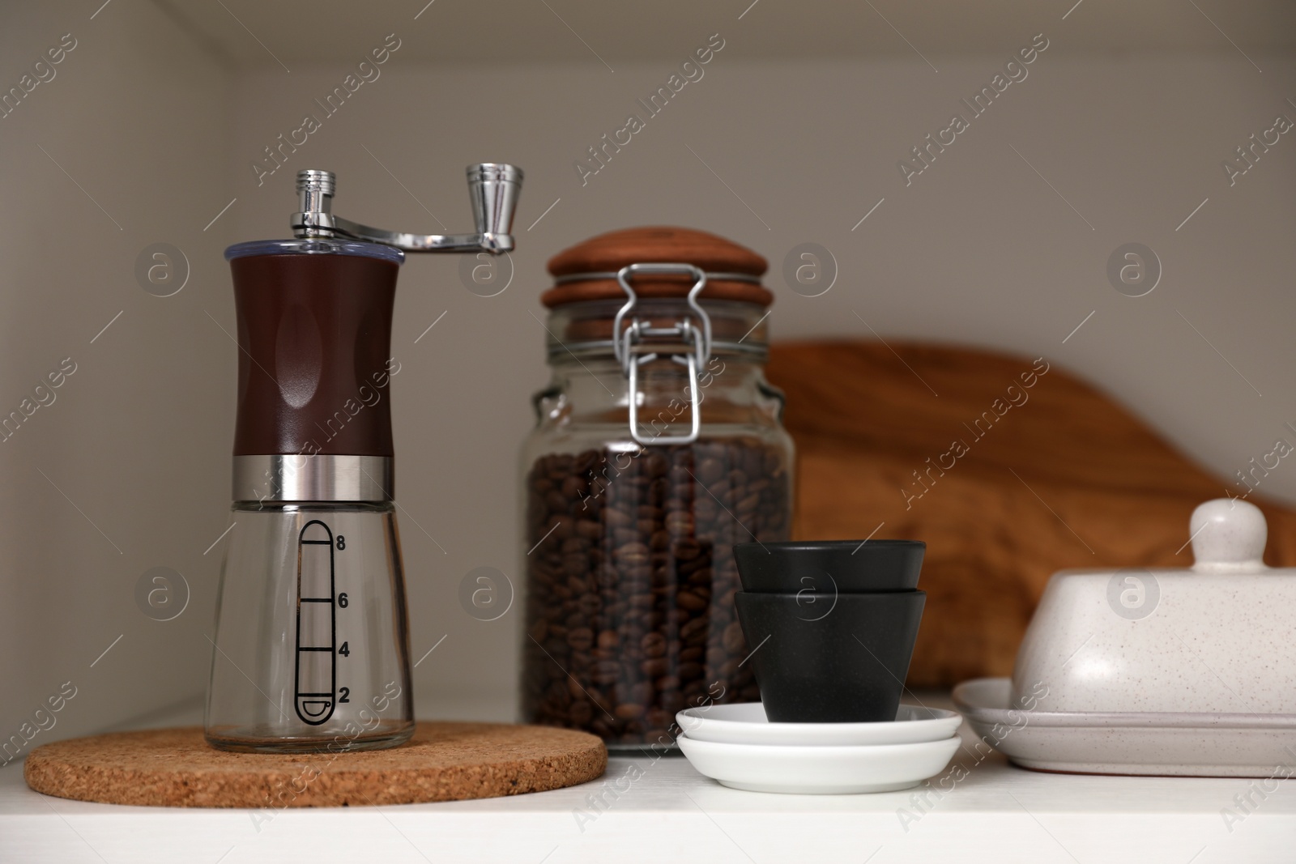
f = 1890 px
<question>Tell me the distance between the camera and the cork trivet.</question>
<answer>60.5 centimetres</answer>
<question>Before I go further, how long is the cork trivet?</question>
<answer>19.1 centimetres</answer>
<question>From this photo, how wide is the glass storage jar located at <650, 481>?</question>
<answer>10.3 centimetres</answer>
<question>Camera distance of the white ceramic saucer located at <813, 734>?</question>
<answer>61.7 centimetres</answer>
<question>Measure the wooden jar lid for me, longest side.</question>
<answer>8.6 centimetres</answer>
